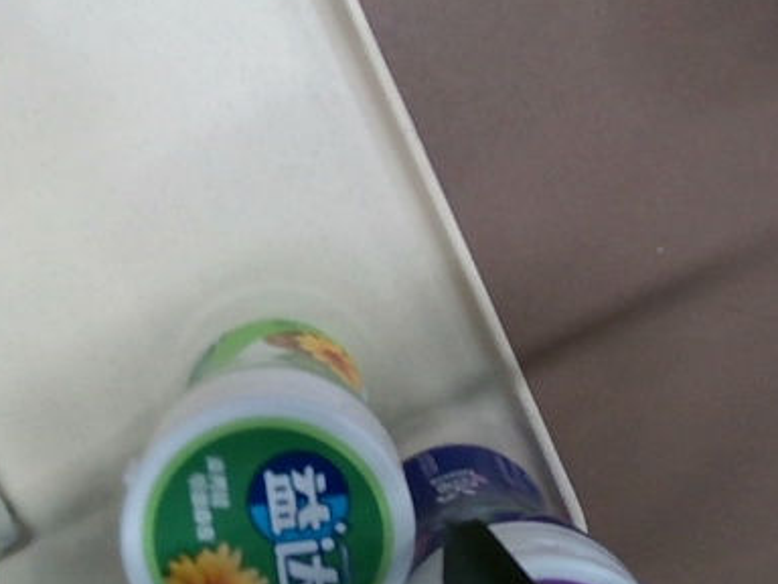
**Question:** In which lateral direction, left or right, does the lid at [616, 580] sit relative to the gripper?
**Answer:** right

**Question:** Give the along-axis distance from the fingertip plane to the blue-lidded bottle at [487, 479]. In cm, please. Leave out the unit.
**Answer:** 4.8

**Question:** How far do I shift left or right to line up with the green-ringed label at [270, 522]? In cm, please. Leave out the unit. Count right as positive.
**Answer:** 0.9

